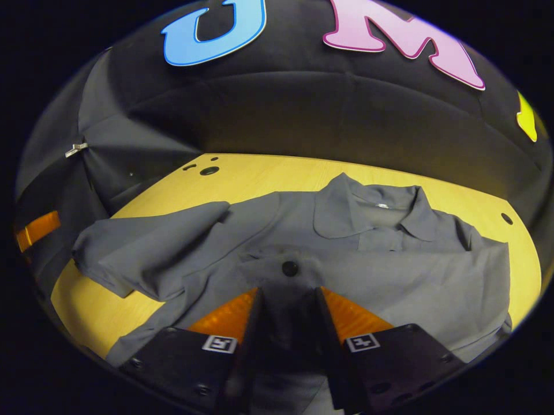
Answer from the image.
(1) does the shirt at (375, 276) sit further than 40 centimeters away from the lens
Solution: no
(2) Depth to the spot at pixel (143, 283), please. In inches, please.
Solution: 5.8 inches
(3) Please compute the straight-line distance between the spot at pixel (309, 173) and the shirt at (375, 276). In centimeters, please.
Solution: 29.2 centimeters
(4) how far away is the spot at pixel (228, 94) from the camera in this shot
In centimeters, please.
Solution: 35.4 centimeters
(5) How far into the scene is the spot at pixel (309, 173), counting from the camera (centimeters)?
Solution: 40.7 centimeters
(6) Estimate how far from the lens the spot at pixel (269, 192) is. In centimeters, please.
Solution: 35.8 centimeters
